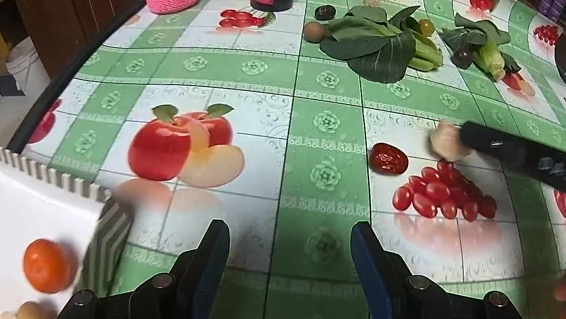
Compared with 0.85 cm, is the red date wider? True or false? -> True
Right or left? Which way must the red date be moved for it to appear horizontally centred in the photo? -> Left
